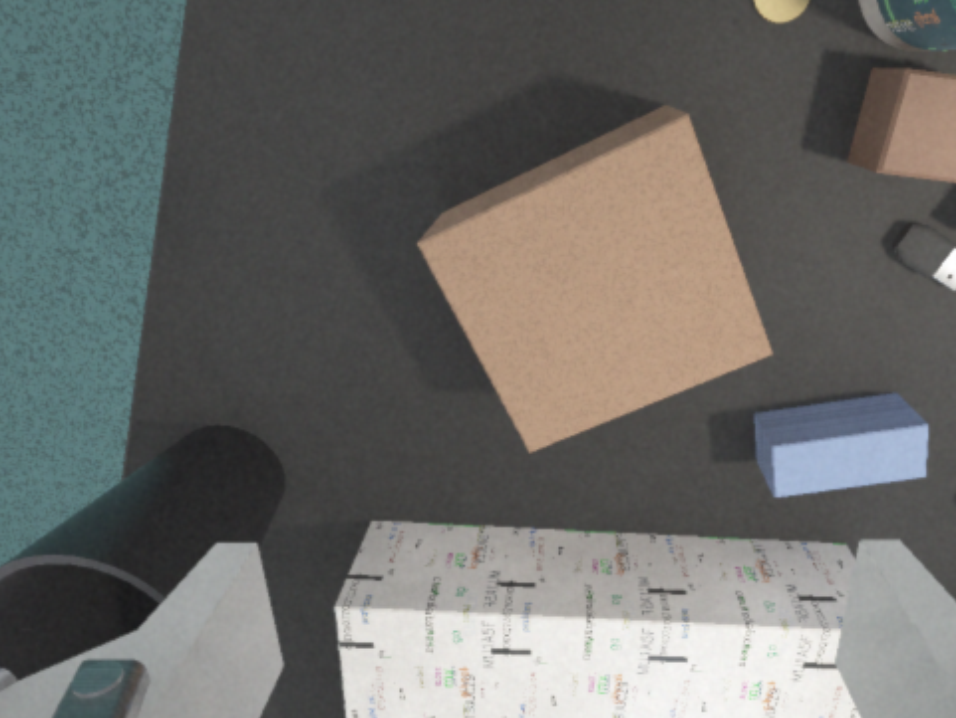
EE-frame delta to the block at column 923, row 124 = right by 4.5 inches; up by 2.1 inches; forward by 6.4 inches
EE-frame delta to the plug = right by 5.4 inches; up by 0.3 inches; forward by 7.2 inches
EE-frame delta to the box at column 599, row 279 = right by 0.5 inches; up by 0.4 inches; forward by 5.5 inches
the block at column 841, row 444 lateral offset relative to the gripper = right by 4.2 inches
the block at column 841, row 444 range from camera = 11.0 inches
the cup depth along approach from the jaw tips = 4.0 inches
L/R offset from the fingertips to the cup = left by 5.1 inches
